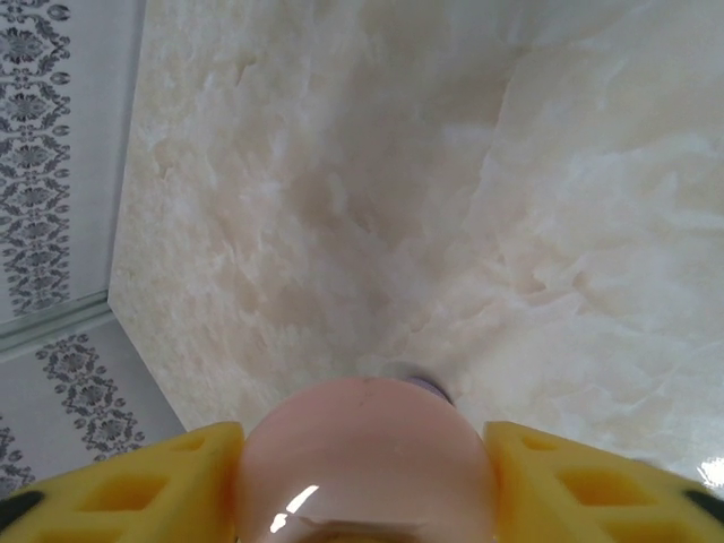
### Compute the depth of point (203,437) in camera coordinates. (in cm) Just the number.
8.2

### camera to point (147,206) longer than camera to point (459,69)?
yes

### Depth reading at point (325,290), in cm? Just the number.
30.4

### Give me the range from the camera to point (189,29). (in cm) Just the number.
30.5

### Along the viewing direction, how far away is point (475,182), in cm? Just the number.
20.4

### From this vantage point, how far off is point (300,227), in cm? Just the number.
29.9

